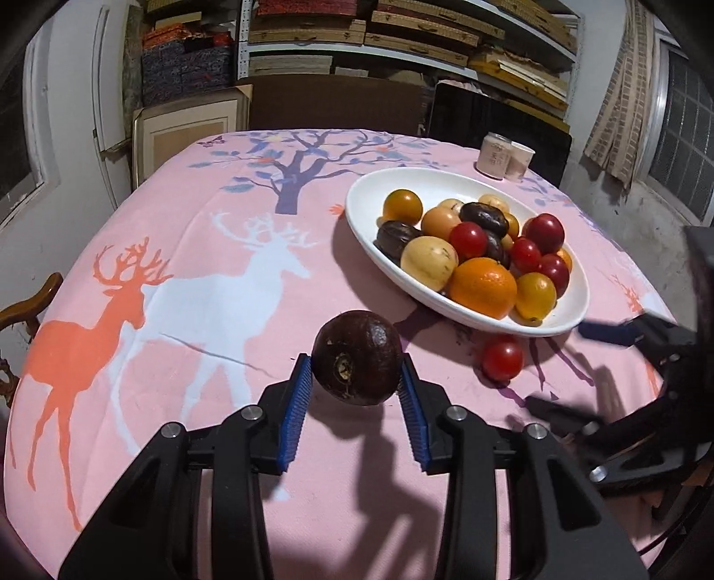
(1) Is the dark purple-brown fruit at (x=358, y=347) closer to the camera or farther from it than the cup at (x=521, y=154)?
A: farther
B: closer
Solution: B
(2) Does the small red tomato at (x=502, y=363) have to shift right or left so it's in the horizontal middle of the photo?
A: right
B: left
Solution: B
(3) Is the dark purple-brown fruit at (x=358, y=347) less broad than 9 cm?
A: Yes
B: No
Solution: A
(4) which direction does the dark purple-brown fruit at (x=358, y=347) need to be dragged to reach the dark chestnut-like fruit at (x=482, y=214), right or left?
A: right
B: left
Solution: A
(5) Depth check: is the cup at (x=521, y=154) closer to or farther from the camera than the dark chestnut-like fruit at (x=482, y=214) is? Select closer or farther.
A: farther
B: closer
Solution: A
